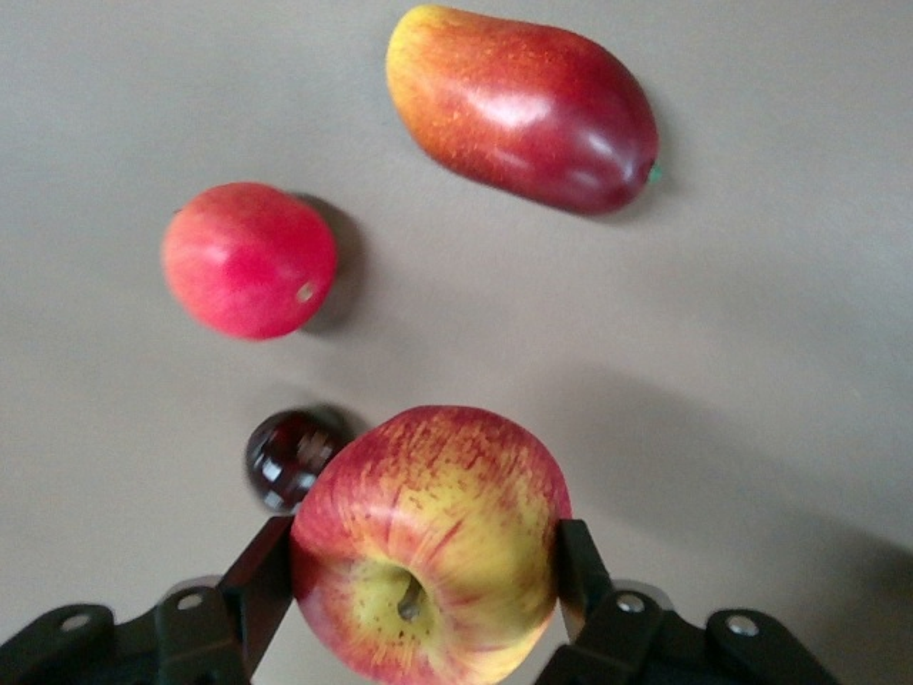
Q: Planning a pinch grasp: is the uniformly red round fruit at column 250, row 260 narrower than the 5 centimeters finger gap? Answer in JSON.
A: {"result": false}
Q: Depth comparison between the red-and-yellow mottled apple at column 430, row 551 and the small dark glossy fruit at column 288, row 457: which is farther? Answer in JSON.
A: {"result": "small dark glossy fruit"}
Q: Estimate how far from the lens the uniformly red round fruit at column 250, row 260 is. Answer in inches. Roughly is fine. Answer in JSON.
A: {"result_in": 10}
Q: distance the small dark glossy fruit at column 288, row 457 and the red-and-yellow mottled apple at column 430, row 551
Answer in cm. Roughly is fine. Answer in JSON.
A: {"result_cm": 18}
